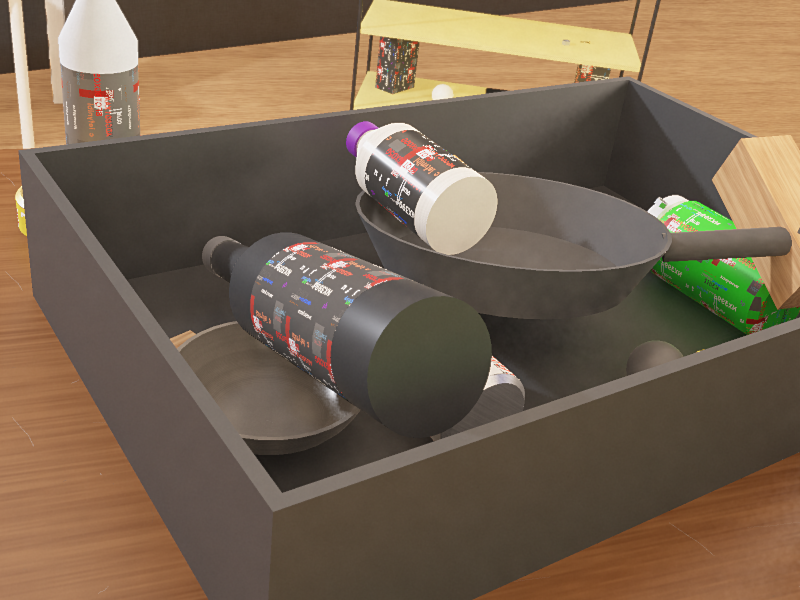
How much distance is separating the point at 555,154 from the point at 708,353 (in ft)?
1.50

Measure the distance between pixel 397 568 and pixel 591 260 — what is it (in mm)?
379

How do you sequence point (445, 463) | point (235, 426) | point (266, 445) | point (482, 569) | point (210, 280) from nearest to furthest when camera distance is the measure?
point (445, 463) → point (482, 569) → point (266, 445) → point (235, 426) → point (210, 280)

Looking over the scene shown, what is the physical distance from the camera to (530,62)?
374.8 centimetres

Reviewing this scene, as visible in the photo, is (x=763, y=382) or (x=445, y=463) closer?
(x=445, y=463)

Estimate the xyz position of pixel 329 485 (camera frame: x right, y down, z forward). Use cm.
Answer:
(-3.1, 8.2, 42.8)

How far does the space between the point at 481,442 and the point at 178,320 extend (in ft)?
1.12

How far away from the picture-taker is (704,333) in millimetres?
803

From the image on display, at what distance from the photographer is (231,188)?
788 millimetres

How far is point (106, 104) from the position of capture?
33.61 inches

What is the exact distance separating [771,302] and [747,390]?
202 mm

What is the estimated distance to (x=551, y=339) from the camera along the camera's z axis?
0.77 metres

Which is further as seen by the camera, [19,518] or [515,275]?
[515,275]

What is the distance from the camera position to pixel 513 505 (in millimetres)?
513

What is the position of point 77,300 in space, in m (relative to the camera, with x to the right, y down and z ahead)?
(-0.208, 0.000, 0.629)

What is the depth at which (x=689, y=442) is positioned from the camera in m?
0.59

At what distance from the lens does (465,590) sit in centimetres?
52.9

